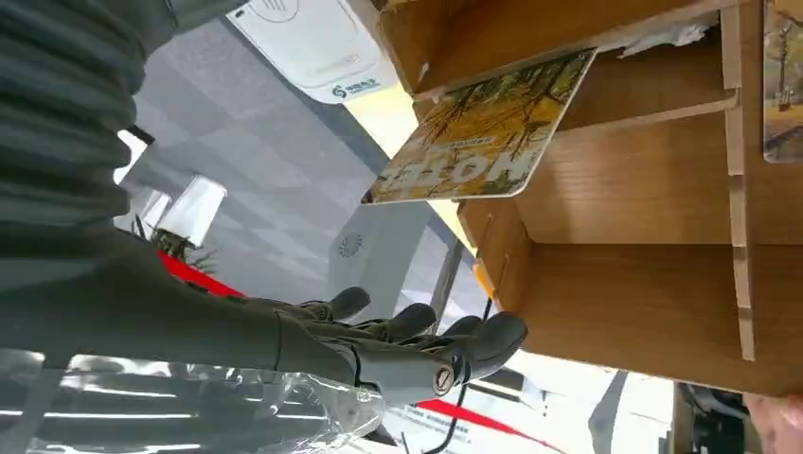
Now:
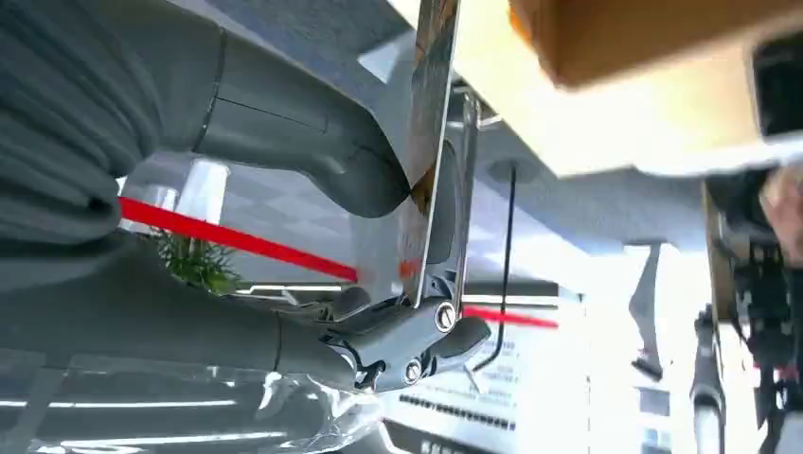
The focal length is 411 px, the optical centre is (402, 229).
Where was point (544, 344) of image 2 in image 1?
[496, 437]
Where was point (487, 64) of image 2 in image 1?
hidden
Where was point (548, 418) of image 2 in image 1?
out of view
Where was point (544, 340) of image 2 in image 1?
[497, 432]
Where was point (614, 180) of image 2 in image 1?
hidden
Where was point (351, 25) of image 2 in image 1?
hidden
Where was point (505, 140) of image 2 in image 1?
hidden
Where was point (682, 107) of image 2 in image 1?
hidden
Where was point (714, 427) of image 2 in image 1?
out of view
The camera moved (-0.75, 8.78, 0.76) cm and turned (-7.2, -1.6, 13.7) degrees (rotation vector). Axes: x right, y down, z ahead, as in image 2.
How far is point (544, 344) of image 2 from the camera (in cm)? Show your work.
Same point in image 1: (496, 437)
Lens distortion: small
Without the rotation = (496, 437) rotated by (7.2, 1.6, -13.7) degrees = (542, 350)
Parallax in y = 350 - 344 = 6 px, too small to triangulate
Estimated depth: about 533.0 cm
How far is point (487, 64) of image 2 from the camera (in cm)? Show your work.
Same point in image 1: hidden, so can't triangulate
Estimated depth: about 39.6 cm
